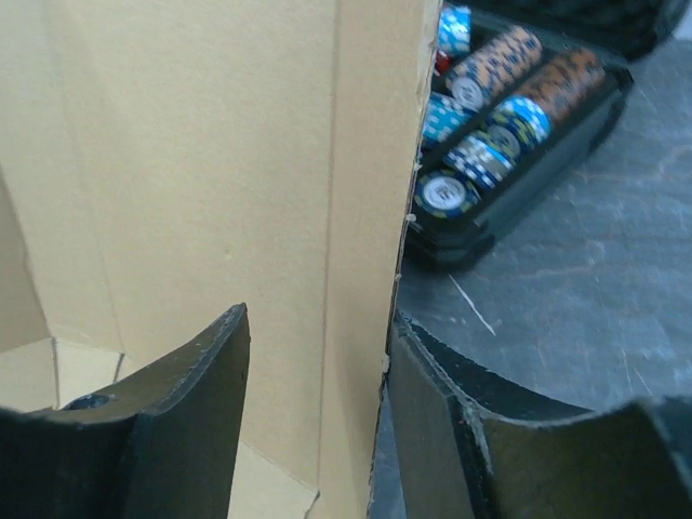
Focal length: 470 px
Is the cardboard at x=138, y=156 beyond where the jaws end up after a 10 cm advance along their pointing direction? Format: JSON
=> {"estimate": false}
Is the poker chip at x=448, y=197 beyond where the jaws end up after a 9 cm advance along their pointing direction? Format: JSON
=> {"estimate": true}
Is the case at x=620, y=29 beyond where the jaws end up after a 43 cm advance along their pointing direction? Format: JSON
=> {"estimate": false}
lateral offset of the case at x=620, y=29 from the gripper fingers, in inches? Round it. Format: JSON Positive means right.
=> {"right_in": 9}
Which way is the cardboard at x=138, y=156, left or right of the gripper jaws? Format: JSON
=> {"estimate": "left"}
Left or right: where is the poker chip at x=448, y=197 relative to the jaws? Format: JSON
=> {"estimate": "right"}
